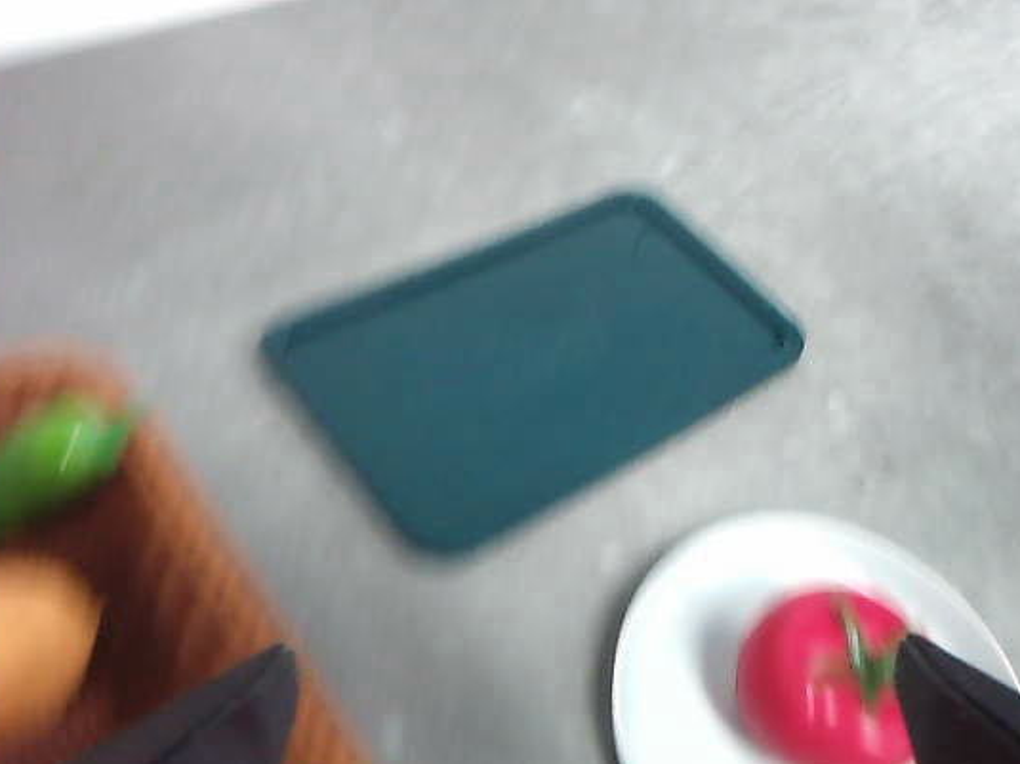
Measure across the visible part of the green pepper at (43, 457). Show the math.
Real size ≈ 3.2 cm
Edges: (21, 421), (70, 500)
Apparent size = √((70 - 21)² + (500 - 421)²) = 93 px
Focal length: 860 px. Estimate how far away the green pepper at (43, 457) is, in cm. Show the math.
Depth = focal length · real size / apparent size = 860 · 3.2 / 93 = 29.6 cm
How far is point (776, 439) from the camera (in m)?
0.469
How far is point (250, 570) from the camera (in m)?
0.368
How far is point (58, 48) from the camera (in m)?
0.540
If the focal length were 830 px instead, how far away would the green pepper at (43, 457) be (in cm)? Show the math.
Depth = focal length · real size / apparent size = 830 · 3.2 / 93 = 28.6 cm
